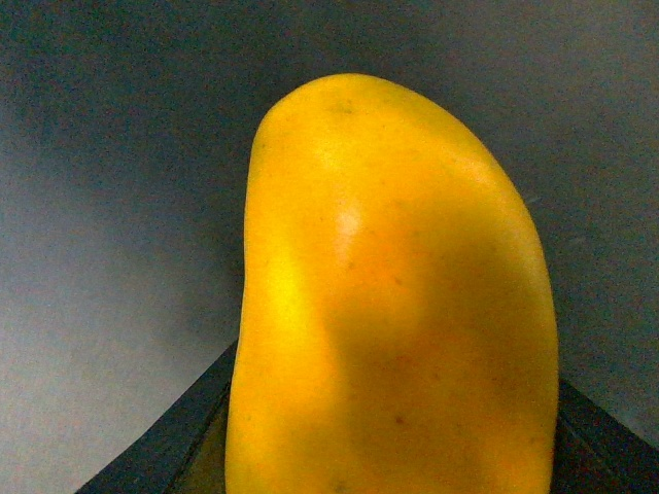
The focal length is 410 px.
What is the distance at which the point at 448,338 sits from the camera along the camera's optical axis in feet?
0.207

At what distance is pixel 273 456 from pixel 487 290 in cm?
4.3

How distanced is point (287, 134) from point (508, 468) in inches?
2.57

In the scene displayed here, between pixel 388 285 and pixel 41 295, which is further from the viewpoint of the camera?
pixel 41 295

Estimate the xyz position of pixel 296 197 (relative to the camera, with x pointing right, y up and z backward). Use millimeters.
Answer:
(-6, 9, -68)

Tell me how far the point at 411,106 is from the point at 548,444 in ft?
0.206

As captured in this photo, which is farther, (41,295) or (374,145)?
(41,295)

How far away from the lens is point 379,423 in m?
0.061

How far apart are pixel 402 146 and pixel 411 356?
0.109 feet

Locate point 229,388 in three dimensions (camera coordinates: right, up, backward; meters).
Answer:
(-0.019, -0.026, -0.077)

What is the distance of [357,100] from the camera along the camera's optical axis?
0.071 metres

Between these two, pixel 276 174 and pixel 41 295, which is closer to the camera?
pixel 276 174

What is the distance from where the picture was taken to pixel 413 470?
6.1 centimetres

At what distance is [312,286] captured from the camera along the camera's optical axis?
0.064m

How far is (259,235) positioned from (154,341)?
0.224 ft

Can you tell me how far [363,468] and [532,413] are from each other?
0.097 ft

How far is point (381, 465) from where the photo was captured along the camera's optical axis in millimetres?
61

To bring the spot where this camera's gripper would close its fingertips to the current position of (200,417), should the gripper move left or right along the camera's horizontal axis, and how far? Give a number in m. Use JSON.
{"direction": "left", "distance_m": 0.030}

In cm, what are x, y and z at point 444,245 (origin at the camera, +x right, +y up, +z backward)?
(1.8, 0.1, -6.4)

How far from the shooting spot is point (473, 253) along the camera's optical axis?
6.5 cm

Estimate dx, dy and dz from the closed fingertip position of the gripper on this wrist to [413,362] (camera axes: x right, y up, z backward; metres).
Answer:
(0.005, 0.006, 0.038)

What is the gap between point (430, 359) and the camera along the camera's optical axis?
62 mm

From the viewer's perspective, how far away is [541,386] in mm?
68

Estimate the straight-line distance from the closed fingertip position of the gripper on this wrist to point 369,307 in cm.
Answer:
4.1
